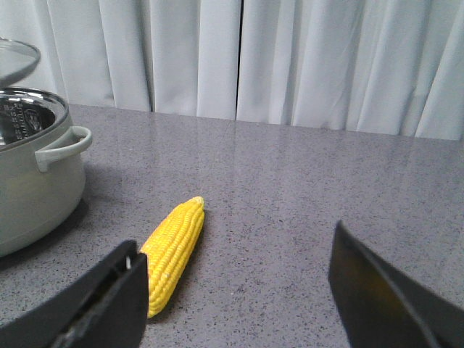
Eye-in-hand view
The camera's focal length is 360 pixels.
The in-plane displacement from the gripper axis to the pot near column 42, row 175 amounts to 0.204 metres left and 0.073 metres down.
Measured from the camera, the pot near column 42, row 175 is 0.382 metres away.
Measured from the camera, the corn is 0.363 metres away.
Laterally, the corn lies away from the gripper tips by 0.067 metres left.
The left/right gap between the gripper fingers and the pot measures 0.204 metres left.
